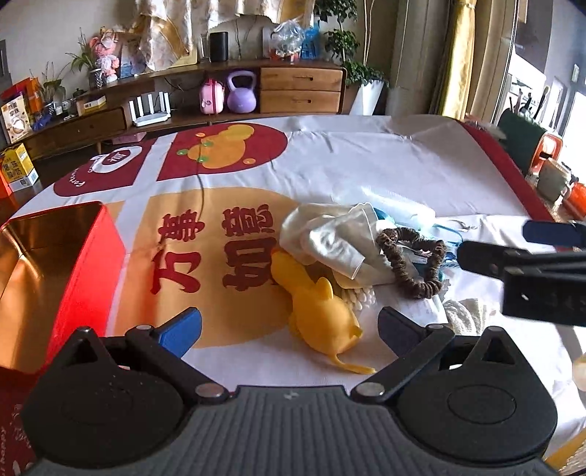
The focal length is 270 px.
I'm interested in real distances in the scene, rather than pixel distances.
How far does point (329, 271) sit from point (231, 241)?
0.106 meters

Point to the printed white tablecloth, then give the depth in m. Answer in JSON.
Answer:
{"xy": [366, 165], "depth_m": 0.414}

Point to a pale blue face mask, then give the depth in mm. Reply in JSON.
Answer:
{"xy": [407, 216], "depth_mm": 267}

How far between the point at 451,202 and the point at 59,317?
47.2cm

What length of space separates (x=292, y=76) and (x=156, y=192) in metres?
1.384

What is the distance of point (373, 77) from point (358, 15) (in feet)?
1.467

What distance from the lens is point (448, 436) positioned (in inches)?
1.53

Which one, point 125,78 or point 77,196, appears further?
point 125,78

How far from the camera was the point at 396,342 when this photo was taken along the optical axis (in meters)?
0.110

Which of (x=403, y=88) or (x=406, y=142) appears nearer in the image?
(x=406, y=142)

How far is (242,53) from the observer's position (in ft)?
4.900

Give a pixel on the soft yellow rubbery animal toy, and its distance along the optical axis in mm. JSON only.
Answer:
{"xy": [317, 311], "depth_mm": 189}

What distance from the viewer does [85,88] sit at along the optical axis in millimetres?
1258

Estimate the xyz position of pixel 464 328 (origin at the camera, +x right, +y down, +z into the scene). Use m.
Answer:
(0.125, 0.061, 0.163)

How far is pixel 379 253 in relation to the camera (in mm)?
203

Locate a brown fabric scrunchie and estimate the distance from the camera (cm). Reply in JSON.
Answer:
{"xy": [410, 262], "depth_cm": 20.0}

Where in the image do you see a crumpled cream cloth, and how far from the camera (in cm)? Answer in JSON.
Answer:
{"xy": [330, 234], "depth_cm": 21.7}

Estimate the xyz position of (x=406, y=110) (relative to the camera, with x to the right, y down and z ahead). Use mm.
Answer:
(779, -903, 1569)

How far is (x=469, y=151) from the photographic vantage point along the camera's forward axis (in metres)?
0.444

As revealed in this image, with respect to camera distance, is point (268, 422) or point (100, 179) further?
point (100, 179)

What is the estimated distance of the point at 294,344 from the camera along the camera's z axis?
19.9 cm

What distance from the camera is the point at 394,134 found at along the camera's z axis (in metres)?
0.528
